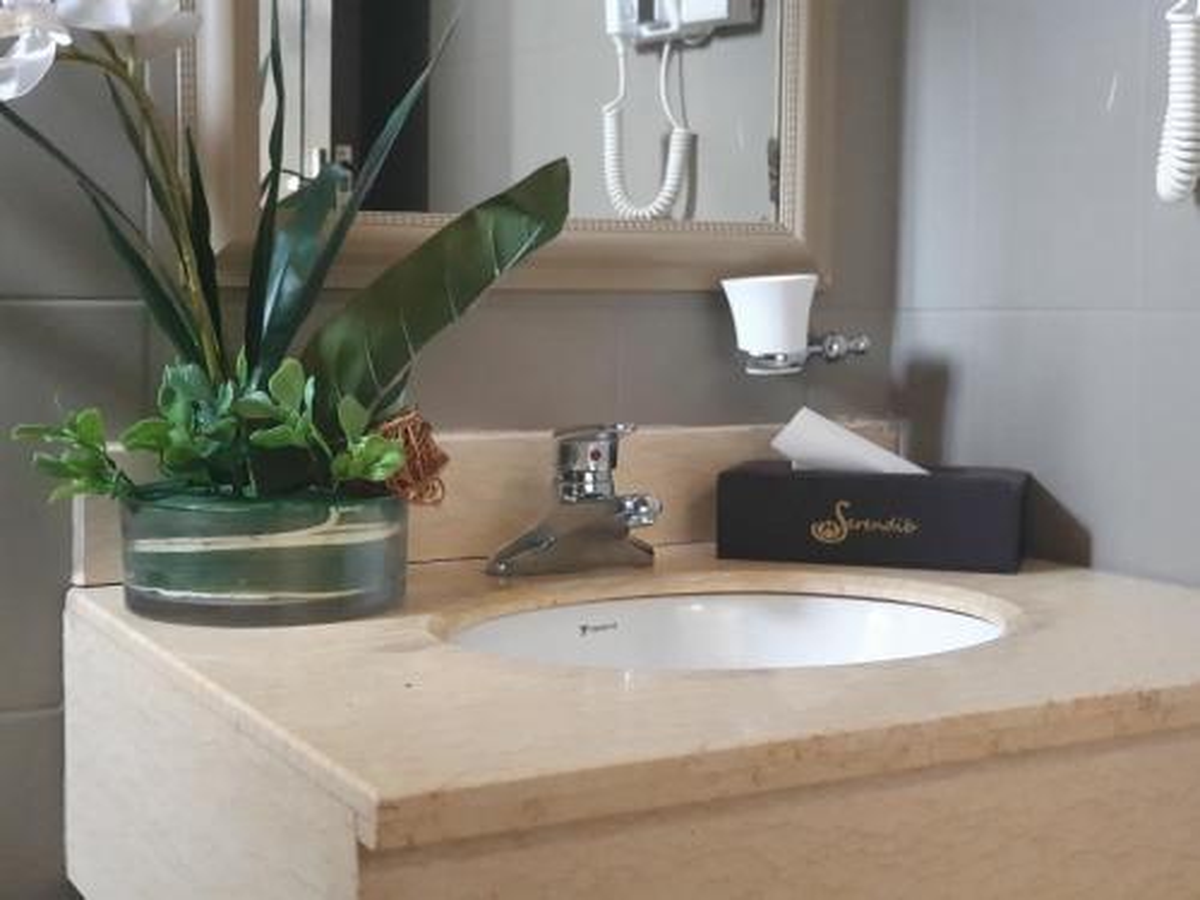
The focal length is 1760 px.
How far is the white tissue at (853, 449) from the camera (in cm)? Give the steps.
Edge pixels: (799, 408), (926, 473)
Physical size ≈ 10.8 cm
Size in the image = √((926 - 799)² + (473 - 408)²) = 143 px
Depth = focal length · physical size / size in the image = 1760 · 10.8 / 143 = 132.9 cm
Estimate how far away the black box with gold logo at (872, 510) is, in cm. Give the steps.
Edge pixels: (715, 510), (1027, 521)
Physical size ≈ 22.7 cm
Size in the image = √((1027 - 715)² + (521 - 510)²) = 312 px
Depth = focal length · physical size / size in the image = 1760 · 22.7 / 312 = 128.1 cm
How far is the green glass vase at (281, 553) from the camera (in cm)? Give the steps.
Edge pixels: (122, 560), (407, 560)
Physical size ≈ 16.5 cm
Size in the image = 407 - 122 = 285 px
Depth = focal length · physical size / size in the image = 1760 · 16.5 / 285 = 101.9 cm
